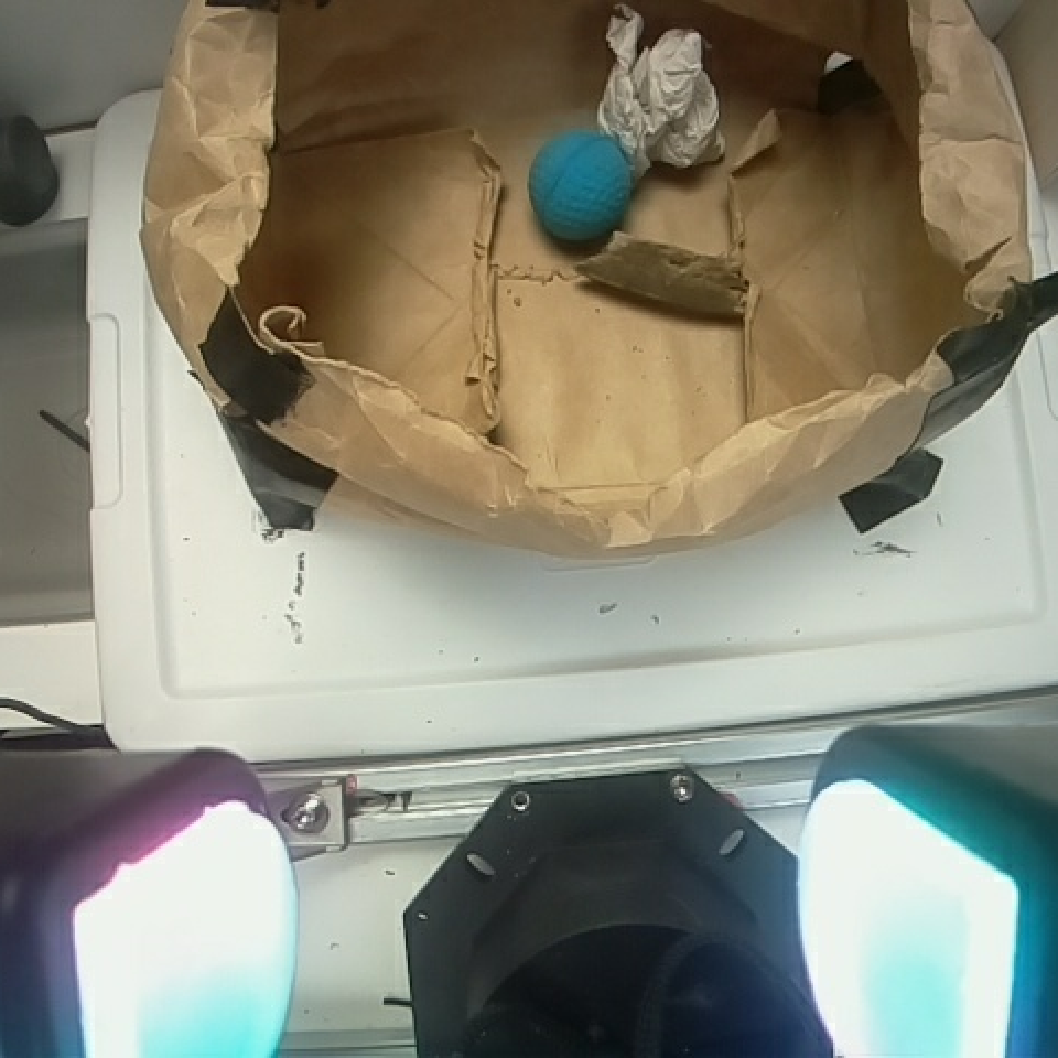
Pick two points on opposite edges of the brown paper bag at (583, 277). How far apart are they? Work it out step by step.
Actual span ≈ 22.8 cm
Edge pixels: (153, 277), (1028, 277)
Apparent span = 1028 - 153 = 875 px
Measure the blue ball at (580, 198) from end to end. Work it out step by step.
Actual span ≈ 3.9 cm
Edge pixels: (580, 133), (580, 241)
Apparent span = 241 - 133 = 108 px
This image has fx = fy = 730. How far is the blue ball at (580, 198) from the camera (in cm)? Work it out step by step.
Distance = focal length × actual span / apparent span = 730 × 3.9 / 108 = 26.4 cm
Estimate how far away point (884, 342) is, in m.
0.274
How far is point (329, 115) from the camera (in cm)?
29.2
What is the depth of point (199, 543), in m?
0.293
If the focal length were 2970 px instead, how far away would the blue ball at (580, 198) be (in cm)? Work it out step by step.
Distance = focal length × actual span / apparent span = 2970 × 3.9 / 108 = 107.2 cm
